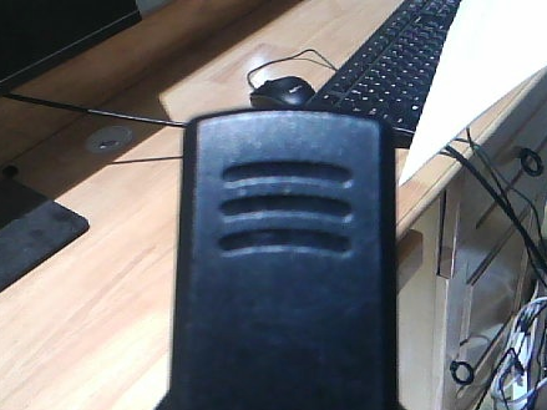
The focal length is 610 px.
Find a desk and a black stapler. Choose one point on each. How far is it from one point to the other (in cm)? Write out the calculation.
Desk: pixel (30, 362), depth ≈ 55.1 cm
Black stapler: pixel (285, 312), depth ≈ 8.9 cm
Difference across the image ≈ 23.2 cm
Depth difference = 55.1 - 8.9 = 46.2 cm
Distance = sqrt(difference across the image^2 + depth difference^2) = sqrt(23.2^2 + 46.2^2) = 51.7 cm
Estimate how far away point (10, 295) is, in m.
0.62
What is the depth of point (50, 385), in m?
0.53
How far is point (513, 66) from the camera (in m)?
0.27
